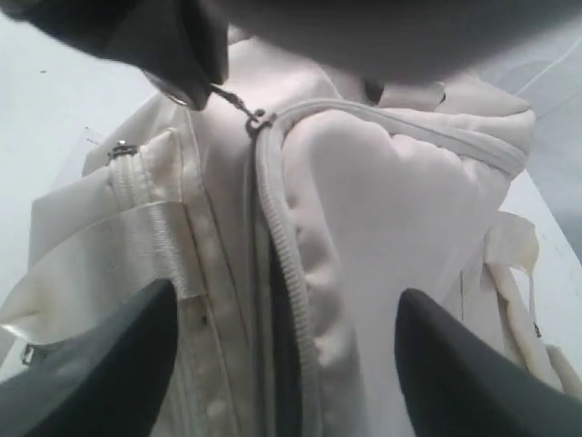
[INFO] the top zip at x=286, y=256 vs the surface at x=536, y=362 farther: surface at x=536, y=362
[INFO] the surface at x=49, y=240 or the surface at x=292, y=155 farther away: surface at x=49, y=240
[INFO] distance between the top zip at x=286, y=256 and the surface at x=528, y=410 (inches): 3.0
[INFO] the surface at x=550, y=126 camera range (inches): 25.3
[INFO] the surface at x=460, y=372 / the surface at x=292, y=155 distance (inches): 3.4
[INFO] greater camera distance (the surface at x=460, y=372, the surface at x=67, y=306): surface at x=67, y=306
